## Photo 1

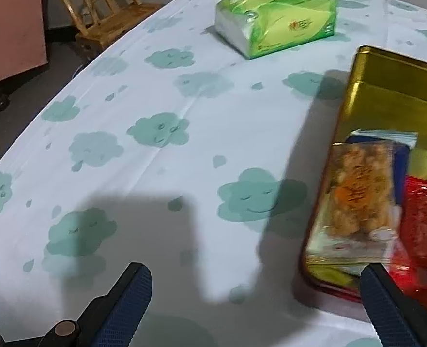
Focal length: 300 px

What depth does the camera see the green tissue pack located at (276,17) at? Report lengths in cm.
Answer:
30.7
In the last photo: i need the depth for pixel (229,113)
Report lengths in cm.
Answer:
28.0
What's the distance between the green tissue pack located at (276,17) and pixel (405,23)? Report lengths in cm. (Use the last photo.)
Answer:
25.4
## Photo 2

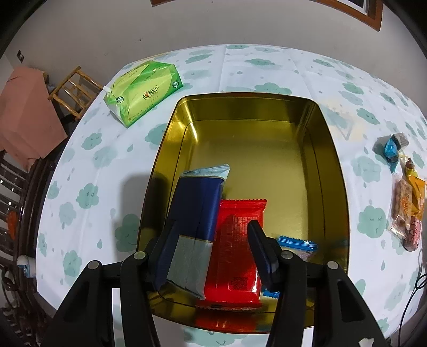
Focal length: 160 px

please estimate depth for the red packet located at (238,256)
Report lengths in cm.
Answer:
13.6
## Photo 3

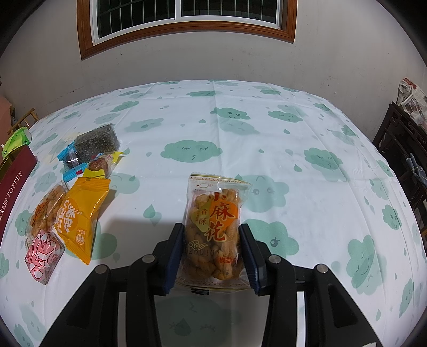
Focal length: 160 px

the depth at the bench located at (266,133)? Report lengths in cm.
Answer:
22.4
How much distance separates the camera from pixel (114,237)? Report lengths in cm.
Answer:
12.1
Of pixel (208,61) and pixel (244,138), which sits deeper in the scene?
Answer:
pixel (208,61)
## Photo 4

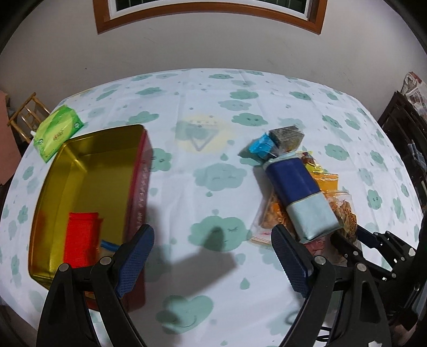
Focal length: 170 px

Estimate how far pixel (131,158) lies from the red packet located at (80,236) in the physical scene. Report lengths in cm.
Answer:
14.2
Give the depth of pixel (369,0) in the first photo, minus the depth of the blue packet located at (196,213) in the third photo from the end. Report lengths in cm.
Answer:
28.2
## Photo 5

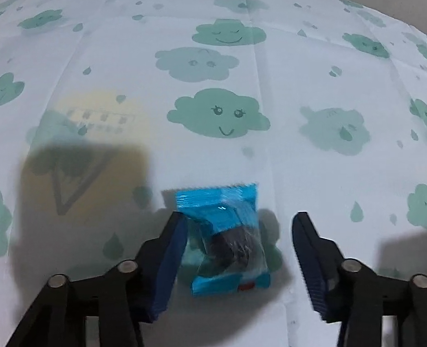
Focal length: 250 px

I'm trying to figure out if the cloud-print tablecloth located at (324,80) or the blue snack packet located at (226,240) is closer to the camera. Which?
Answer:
blue snack packet
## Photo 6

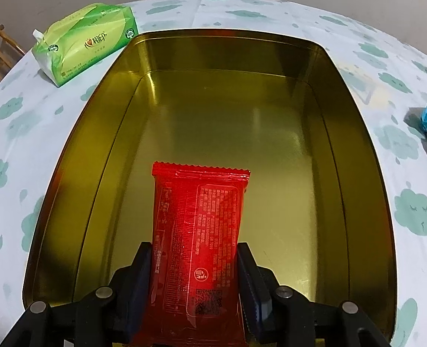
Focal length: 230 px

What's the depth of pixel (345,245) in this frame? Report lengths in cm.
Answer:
13.1
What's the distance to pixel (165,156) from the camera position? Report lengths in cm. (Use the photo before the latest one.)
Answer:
15.2
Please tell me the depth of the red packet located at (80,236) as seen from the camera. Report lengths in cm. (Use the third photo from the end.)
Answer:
15.2
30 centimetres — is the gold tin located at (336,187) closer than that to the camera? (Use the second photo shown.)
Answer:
yes
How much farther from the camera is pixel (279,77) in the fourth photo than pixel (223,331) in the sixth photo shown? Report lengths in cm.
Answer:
36.4
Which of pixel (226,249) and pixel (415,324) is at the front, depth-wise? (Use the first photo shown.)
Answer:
pixel (415,324)
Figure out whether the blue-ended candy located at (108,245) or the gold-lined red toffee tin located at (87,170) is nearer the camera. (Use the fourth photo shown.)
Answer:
blue-ended candy
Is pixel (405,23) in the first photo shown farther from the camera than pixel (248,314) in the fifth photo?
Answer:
yes
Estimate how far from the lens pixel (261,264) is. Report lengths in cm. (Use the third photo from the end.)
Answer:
16.2
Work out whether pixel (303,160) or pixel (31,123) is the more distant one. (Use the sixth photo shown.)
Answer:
pixel (31,123)
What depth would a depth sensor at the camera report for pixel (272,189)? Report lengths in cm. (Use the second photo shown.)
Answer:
17.5
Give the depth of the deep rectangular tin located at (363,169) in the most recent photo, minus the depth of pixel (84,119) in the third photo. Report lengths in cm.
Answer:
-16.7
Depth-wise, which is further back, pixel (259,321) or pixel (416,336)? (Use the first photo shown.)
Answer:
pixel (259,321)
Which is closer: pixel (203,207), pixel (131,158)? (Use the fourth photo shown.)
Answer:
pixel (203,207)
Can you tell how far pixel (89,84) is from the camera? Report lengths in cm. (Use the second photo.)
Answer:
101.4
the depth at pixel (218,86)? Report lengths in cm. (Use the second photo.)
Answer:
26.2
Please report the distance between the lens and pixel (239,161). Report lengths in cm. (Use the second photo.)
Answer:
19.5
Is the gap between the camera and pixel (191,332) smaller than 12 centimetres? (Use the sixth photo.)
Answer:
yes
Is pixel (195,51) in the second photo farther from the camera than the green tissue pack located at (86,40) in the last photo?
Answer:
yes
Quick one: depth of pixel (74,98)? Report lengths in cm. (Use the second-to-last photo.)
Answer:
16.5
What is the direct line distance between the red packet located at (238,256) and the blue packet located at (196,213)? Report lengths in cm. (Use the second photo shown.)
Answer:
5.4
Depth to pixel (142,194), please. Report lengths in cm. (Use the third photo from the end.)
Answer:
18.8
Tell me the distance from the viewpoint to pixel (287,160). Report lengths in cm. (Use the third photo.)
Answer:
18.6
